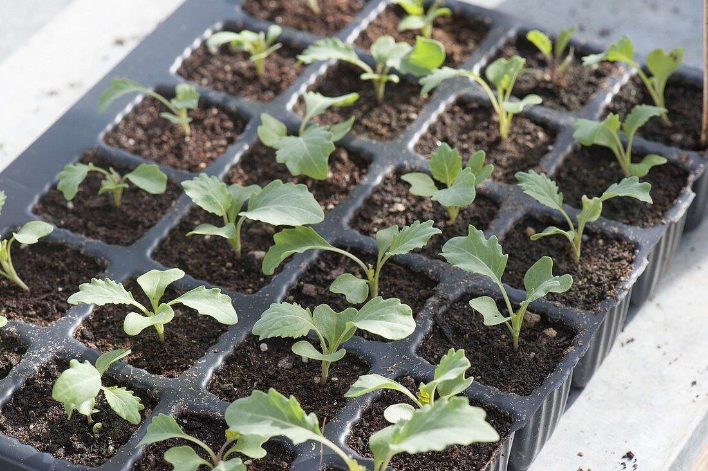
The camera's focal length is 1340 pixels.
[request] What's the depth to the small green sprout at pixel (351,281) (mm)?
[reply] 446
[request] i need the depth for the spot at (240,67)
Measure in mm.
[reply] 558
[request] The spot at (240,67) is how far from the small green sprout at pixel (351,281) (mm)?
[reply] 148
[request] What is the depth value of the spot at (192,386) (mm)?
[reply] 429
[request] How far off is the spot at (101,44) from whoever took this picture (mm)?
[reply] 611
[request] Distance of the spot at (280,359) from camera < 900 mm?
[reply] yep
